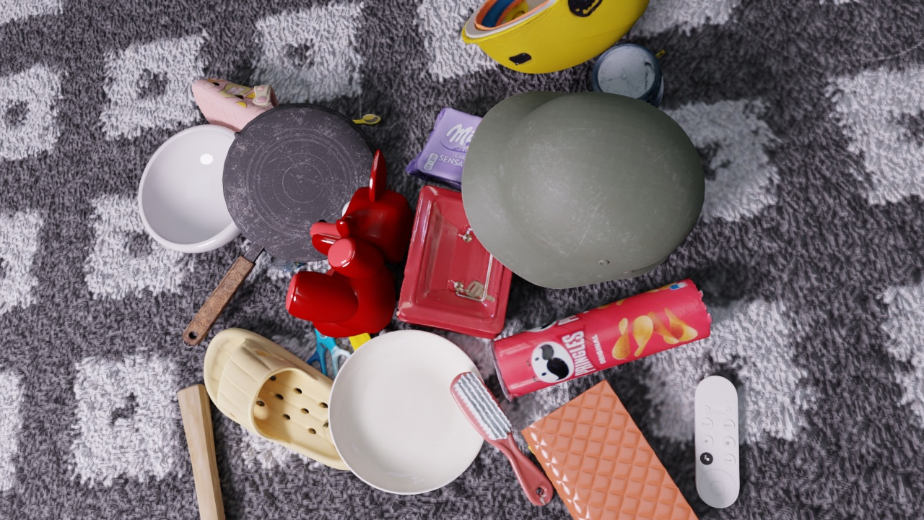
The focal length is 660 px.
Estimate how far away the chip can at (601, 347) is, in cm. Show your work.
Edges: (496, 372), (705, 305)
Physical span parallel to the image plane: about 24.3 cm
Span in pixels = sqrt((705 - 496)^2 + (372 - 305)^2) = 219 px
Depth = focal length * physical span / span in pixels = 660 * 24.3 / 219 = 73.2 cm
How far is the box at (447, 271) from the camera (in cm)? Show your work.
Edges: (459, 192), (433, 326)
Physical span parallel to the image plane: about 16.2 cm
Span in pixels = sqrt((459 - 433)^2 + (326 - 192)^2) = 136 px
Depth = focal length * physical span / span in pixels = 660 * 16.2 / 136 = 78.6 cm
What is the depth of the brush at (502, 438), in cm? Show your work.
Edges: (458, 374), (545, 504)
Physical span parallel to the image plane: about 17.4 cm
Span in pixels = sqrt((545 - 458)^2 + (504 - 374)^2) = 156 px
Depth = focal length * physical span / span in pixels = 660 * 17.4 / 156 = 73.6 cm
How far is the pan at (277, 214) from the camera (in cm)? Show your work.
Edges: (255, 117), (199, 342)
Physical span parallel to the image plane: about 29.0 cm
Span in pixels = sqrt((255 - 199)^2 + (342 - 117)^2) = 232 px
Depth = focal length * physical span / span in pixels = 660 * 29.0 / 232 = 82.5 cm
